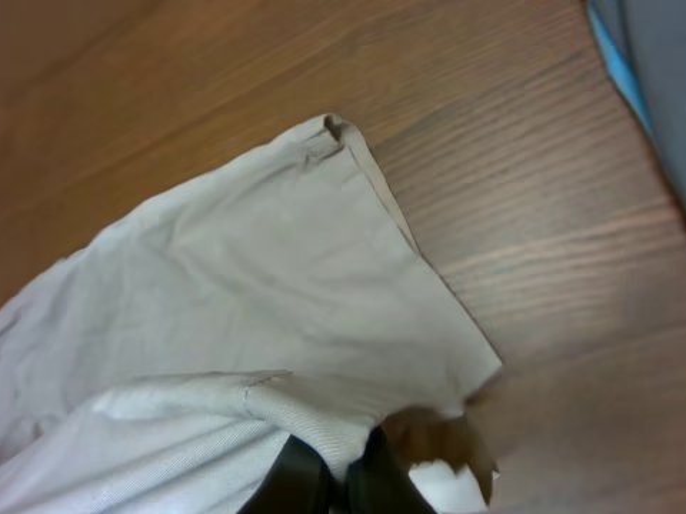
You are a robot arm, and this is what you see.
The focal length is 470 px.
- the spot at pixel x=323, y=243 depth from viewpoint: 15.2 in.
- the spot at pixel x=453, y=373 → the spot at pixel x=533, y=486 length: 3.4 in.
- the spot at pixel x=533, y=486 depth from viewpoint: 12.0 in.
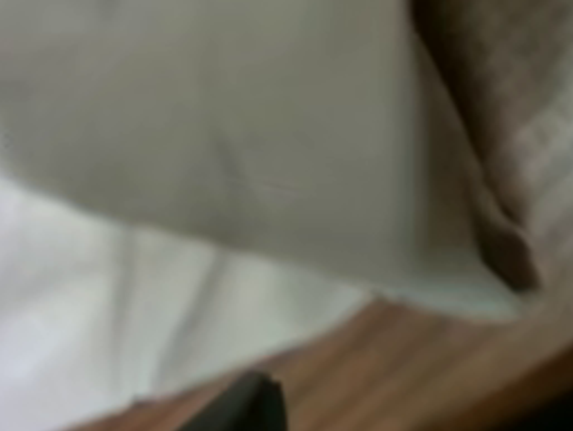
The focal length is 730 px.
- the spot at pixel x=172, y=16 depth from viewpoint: 4.8 in.
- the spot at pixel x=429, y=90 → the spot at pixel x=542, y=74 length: 0.7 in.
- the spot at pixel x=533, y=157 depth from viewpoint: 4.8 in.
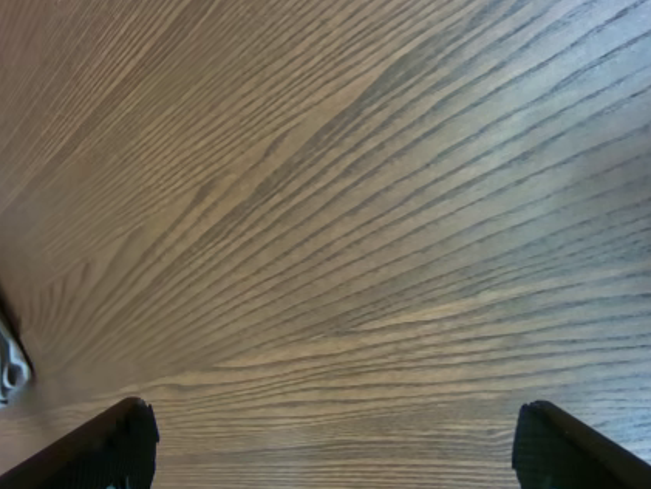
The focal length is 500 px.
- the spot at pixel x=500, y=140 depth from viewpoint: 8.7 in.
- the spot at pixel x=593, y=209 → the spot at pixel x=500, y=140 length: 1.9 in.
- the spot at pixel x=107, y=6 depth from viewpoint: 13.4 in.
